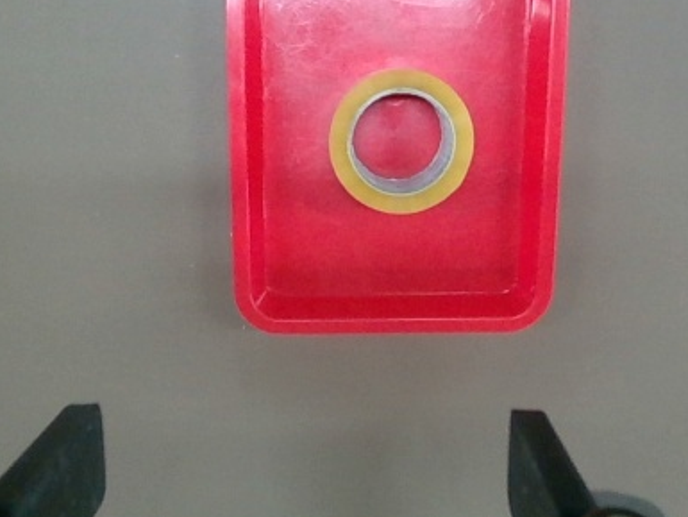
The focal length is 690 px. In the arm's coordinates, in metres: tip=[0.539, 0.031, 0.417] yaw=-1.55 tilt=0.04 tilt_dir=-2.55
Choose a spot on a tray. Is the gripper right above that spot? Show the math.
Tray: pixel (347, 6)
Where the gripper would land: (330, 172)
Offset right in the picture ~ 0.016 m
Offset up in the picture ~ 0.135 m
Picture right, in the arm's axes = (cos(yaw), sin(yaw)) = (cos(-1.55), sin(-1.55)) = (0.021, -1.000)
Picture up, in the arm's axes = (-sin(yaw), cos(yaw)) = (1.000, 0.021)
Move = offset right * picture right + offset up * picture up = 0.016 * (0.021, -1.000) + 0.135 * (1.000, 0.021) = (0.135, -0.013) m
New position = tip + move = (0.539, 0.031) + (0.135, -0.013) = (0.674, 0.018) m
Distance to move = sqrt(0.135**2 + (-0.013)**2) = 0.136 m
Lined up (within 0.02 m)? 0.136 >= 0.02, so no
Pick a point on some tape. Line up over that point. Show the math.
Tape: pixel (415, 194)
Where the gripper would land: (330, 172)
Offset right in the picture ~ 0.068 m
Offset up in the picture ~ -0.013 m
Picture right, in the arm's axes = (cos(yaw), sin(yaw)) = (cos(-1.55), sin(-1.55)) = (0.021, -1.000)
Picture up, in the arm's axes = (-sin(yaw), cos(yaw)) = (1.000, 0.021)
Move = offset right * picture right + offset up * picture up = 0.068 * (0.021, -1.000) + (-0.013) * (1.000, 0.021) = (-0.012, -0.068) m
New position = tip + move = (0.539, 0.031) + (-0.012, -0.068) = (0.527, -0.037) m
Distance to move = sqrt((-0.012)**2 + (-0.068)**2) = 0.069 m
Lined up already (within 0.02 m)? 0.069 >= 0.02, so no
